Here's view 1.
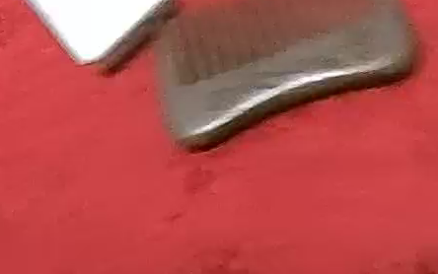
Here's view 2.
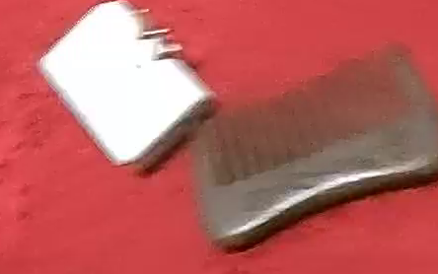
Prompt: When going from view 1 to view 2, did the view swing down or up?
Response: up

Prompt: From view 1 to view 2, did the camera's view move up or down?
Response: up

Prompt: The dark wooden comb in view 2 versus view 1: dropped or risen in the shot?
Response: dropped

